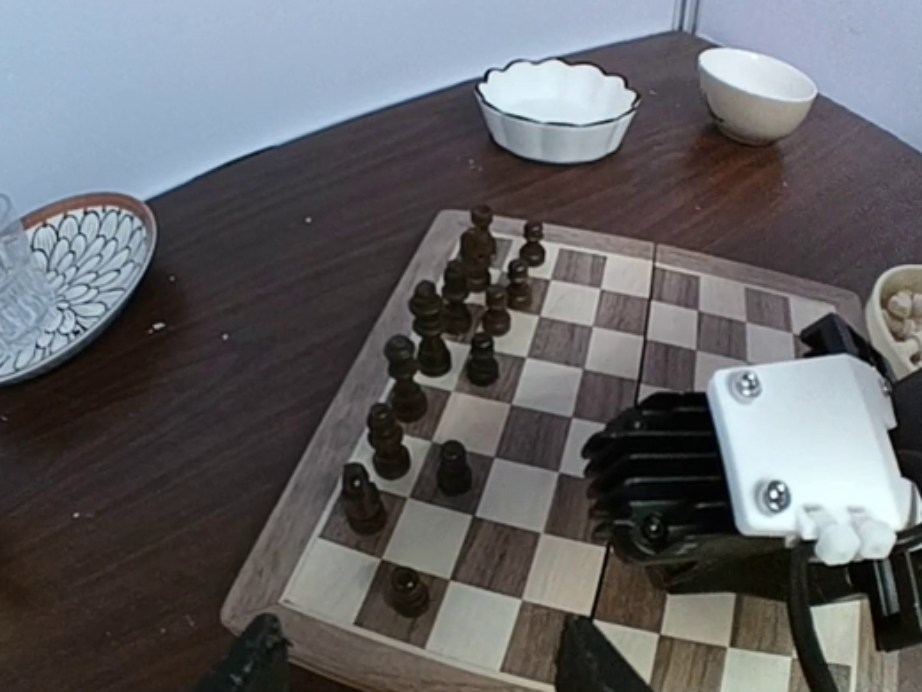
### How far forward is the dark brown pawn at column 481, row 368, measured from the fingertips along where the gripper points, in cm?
The dark brown pawn at column 481, row 368 is 19 centimetres ahead.

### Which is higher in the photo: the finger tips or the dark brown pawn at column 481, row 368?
In the photo, the dark brown pawn at column 481, row 368 appears higher than the finger tips.

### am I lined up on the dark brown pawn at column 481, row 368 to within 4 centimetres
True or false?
false

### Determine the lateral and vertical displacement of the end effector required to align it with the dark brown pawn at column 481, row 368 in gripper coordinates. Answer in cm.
You'd move 3 centimetres right and 5 centimetres down.

